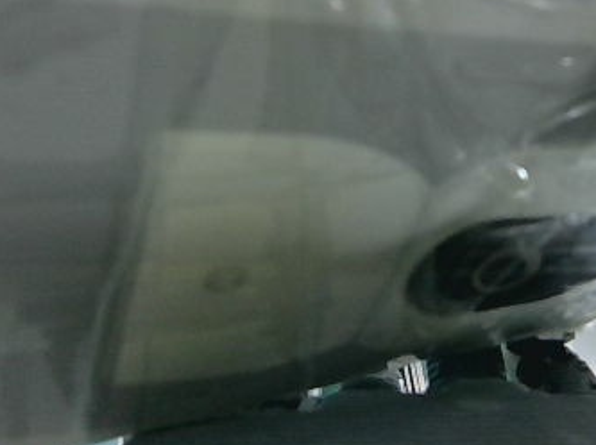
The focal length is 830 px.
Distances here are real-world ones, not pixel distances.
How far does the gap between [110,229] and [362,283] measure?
0.033 meters

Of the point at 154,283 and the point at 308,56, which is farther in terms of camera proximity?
the point at 154,283

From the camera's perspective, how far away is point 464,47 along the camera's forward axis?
3.12 inches

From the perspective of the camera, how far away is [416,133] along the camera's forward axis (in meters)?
0.087

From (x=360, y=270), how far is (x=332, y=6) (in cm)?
4.0

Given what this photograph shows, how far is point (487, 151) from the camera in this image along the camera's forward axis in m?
0.092

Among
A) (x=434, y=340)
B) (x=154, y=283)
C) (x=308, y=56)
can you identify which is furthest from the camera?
(x=434, y=340)

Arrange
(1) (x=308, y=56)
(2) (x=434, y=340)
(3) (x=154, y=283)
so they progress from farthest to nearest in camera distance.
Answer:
(2) (x=434, y=340) > (3) (x=154, y=283) > (1) (x=308, y=56)

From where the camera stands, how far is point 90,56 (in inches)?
2.83

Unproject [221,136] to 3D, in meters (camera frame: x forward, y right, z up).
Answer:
(0.082, -0.007, 0.008)

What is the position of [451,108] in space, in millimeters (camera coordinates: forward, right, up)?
(85, 16, 12)

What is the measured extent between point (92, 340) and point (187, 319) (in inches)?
0.45

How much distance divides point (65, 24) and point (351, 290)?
0.169ft

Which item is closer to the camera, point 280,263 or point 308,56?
point 308,56

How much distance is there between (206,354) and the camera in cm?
10.9

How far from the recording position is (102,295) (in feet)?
0.316

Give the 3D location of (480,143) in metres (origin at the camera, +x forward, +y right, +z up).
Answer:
(0.091, 0.020, 0.009)

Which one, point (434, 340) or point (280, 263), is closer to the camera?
point (280, 263)

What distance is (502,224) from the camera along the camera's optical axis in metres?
0.107

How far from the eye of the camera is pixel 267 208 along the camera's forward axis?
0.091 meters

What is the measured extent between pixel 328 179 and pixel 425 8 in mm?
23

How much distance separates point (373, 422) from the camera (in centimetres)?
9.4

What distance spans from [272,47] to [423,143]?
22mm
